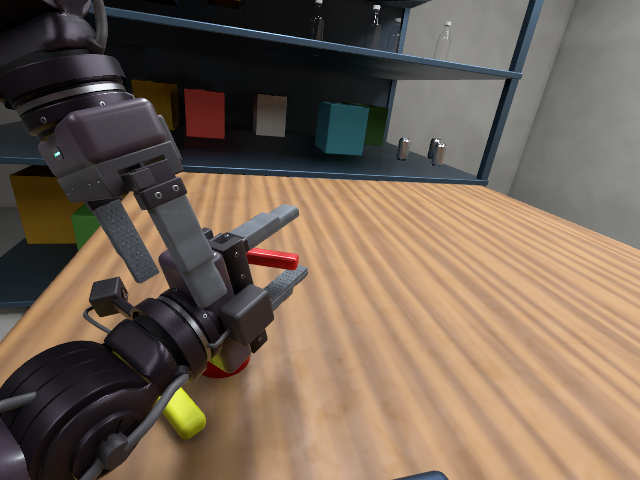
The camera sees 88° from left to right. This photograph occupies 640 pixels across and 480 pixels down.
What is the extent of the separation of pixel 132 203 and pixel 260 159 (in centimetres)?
106.6

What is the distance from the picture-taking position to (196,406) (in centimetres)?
31.6

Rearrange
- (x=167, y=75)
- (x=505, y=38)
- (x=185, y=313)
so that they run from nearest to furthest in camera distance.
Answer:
(x=185, y=313) < (x=167, y=75) < (x=505, y=38)

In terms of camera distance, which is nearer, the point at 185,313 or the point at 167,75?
the point at 185,313

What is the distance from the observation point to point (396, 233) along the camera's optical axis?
32.62 inches

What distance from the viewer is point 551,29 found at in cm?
330.4

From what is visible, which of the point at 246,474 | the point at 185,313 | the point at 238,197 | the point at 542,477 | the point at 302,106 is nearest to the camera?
the point at 185,313

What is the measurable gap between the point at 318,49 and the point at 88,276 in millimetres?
1369

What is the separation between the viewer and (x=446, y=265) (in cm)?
69.2

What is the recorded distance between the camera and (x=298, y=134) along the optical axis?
3012mm

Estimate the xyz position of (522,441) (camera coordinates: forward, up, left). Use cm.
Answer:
(33.7, -20.3, -20.4)

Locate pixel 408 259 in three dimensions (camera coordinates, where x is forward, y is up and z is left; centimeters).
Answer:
(69.9, -4.1, -18.5)

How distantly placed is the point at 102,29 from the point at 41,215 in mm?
2192

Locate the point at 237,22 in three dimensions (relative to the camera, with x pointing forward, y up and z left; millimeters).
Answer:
(2551, 1661, 630)

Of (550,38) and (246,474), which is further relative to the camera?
(550,38)

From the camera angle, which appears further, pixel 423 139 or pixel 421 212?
pixel 423 139

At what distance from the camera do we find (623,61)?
2.851 metres

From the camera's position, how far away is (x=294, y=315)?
1.590 ft

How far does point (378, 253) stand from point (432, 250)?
0.138 m

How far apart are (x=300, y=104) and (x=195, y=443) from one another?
9.663 feet

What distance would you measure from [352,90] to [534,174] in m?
2.276

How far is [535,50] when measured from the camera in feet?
11.004

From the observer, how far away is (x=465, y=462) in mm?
311
